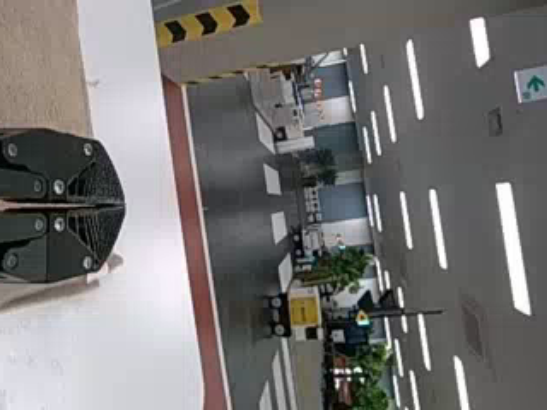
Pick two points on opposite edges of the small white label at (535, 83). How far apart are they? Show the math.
Real size ≈ 21.4 cm
Edges: (533, 69), (538, 99)
Size in the image = sqrt((538 - 533)^2 + (99 - 69)^2) = 30 px
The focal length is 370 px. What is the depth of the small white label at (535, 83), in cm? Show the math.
Distance = focal length * real size / size in the image = 370 * 21.4 / 30 = 263.9 cm
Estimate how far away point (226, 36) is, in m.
2.23
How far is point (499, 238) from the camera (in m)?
3.78
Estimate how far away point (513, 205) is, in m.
3.40
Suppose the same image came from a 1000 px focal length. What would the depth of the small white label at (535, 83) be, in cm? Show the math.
Distance = focal length * real size / size in the image = 1000 * 21.4 / 30 = 713.3 cm
